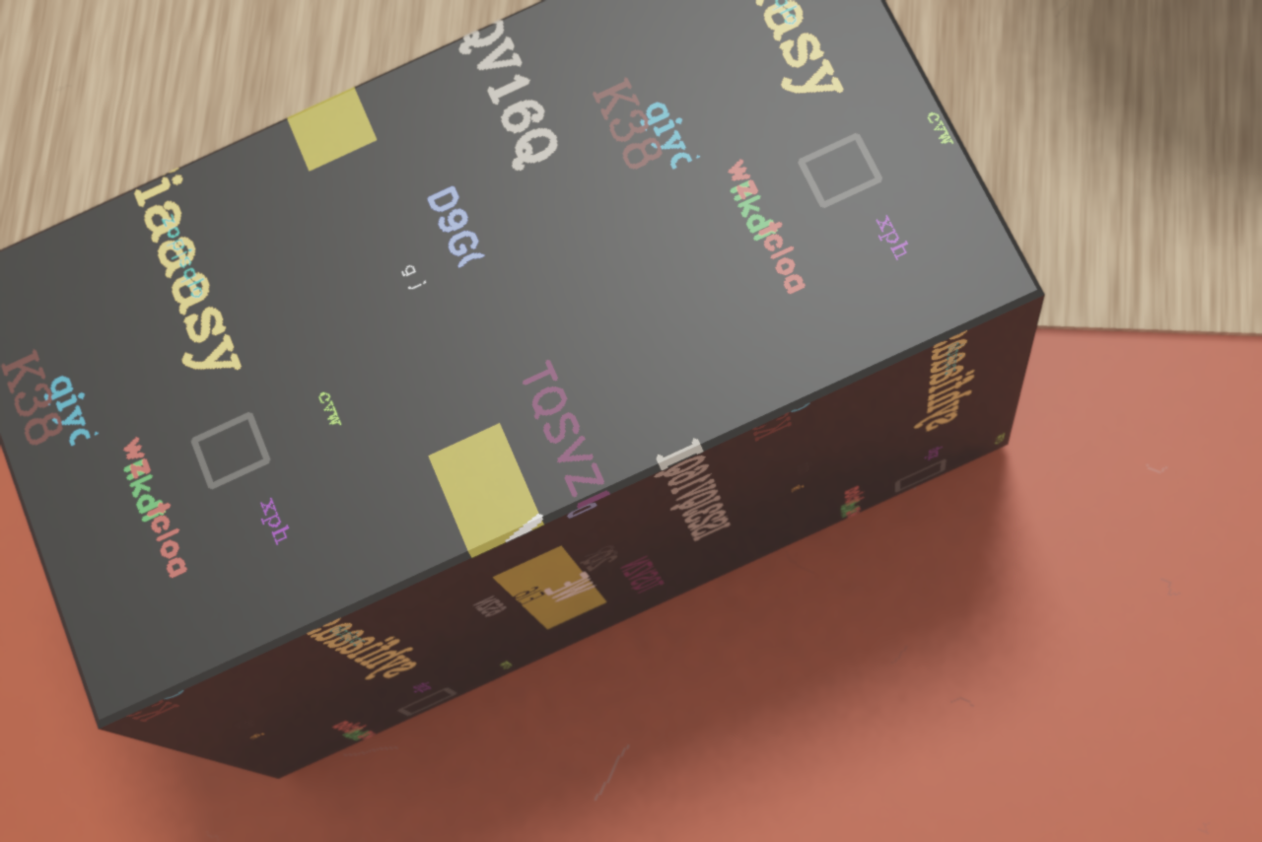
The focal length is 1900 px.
Checking: how far is the surface at 535,61 from my camera right now? No need to be exact. 25 cm.
How far away does the box seen at 497,361 sit from the point where this was shot? No need to be exact. 24 cm.
what is distance of the surface at 302,286 to the camera
No need to be exact. 25 cm.
Guess how far the surface at 41,600 is from the lens. No need to be exact. 32 cm.
How far does the surface at 521,621 lie from the point of view of this shot? No need to be exact. 28 cm.
